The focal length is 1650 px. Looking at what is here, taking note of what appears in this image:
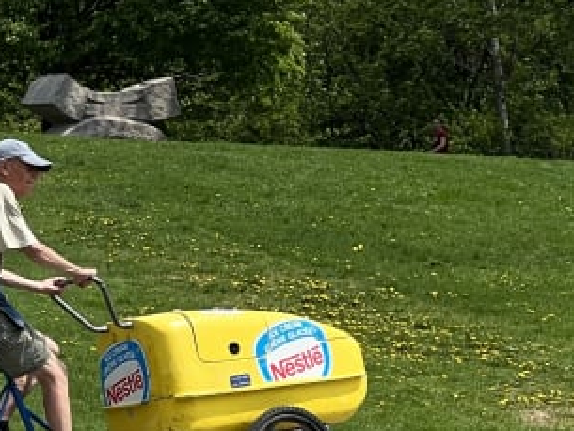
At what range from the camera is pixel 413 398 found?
647 inches

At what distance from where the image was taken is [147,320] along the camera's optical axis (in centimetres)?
979

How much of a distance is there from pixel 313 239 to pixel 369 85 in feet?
112

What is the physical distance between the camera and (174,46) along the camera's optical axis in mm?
43939

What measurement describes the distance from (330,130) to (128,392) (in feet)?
160

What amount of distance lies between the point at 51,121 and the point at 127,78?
12.1 m

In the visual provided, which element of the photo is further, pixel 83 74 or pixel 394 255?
pixel 83 74

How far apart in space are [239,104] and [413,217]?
1103 inches

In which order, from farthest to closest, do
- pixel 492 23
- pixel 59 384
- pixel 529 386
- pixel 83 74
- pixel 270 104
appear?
pixel 270 104, pixel 83 74, pixel 492 23, pixel 529 386, pixel 59 384

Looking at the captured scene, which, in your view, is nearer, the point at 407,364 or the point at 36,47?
the point at 407,364

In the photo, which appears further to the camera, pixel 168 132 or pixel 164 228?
pixel 168 132

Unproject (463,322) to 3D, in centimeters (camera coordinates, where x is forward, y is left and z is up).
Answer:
(1963, -212, -128)

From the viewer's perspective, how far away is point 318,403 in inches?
410

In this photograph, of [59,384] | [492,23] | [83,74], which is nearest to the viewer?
[59,384]

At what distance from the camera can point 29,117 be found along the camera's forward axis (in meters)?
46.9

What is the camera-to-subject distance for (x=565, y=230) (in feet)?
79.3

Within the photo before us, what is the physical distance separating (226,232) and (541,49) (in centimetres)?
3637

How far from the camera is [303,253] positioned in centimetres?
2260

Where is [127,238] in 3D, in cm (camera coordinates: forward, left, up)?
(2318, 225, -32)

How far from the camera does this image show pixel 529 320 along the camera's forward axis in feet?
64.6

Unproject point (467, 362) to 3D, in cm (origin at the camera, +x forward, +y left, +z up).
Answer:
(1801, -199, -161)

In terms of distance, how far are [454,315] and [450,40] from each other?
37.0m

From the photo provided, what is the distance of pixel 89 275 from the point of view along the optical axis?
31.0 ft
